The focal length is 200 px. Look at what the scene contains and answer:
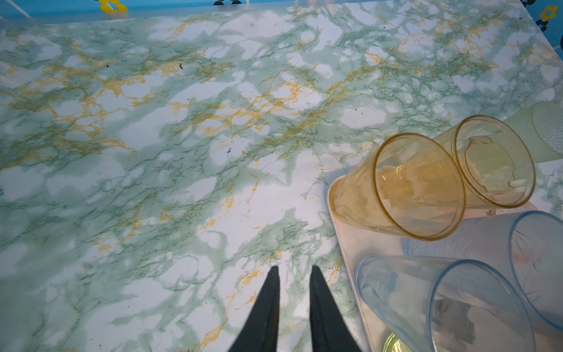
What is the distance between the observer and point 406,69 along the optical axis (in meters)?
0.39

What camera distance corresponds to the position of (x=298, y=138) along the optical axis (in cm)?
31.4

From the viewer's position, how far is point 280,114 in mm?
321

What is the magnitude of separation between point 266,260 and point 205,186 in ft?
0.41

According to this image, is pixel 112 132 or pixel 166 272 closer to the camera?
pixel 166 272

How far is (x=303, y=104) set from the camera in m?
0.33

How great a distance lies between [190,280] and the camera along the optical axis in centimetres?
24.1

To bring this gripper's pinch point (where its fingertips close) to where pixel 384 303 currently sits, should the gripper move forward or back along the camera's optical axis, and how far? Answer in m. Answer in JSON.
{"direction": "forward", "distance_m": 0.095}

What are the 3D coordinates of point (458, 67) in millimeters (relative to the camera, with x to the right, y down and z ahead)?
(342, -184, 410)

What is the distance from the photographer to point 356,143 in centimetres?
32.6

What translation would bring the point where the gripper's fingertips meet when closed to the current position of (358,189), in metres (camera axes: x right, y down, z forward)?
(0.060, -0.028, 0.087)

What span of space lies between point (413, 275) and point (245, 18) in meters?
0.43

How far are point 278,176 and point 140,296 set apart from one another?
21.2 cm

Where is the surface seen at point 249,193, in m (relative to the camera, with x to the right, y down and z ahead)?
(-0.063, 0.041, 0.279)

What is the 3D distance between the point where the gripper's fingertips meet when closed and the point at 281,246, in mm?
181

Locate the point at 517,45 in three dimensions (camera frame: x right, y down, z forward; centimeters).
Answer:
(52.5, -25.8, 46.2)

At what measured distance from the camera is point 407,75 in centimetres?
38.3

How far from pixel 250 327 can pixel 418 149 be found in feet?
0.62

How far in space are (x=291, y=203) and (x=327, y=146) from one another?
103 mm

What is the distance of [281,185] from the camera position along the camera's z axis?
11.40 inches

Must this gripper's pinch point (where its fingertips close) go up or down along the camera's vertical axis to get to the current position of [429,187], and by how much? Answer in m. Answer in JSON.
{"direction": "up", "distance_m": 0.028}

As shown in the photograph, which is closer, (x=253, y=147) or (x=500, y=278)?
(x=500, y=278)

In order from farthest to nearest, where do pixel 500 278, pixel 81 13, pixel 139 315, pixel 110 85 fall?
pixel 81 13, pixel 110 85, pixel 139 315, pixel 500 278

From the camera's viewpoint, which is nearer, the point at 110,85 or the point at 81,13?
the point at 110,85

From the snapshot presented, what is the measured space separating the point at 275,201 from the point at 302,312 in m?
0.13

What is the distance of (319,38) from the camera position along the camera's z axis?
1.236 feet

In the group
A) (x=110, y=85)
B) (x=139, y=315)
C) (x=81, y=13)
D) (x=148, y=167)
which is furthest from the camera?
(x=81, y=13)
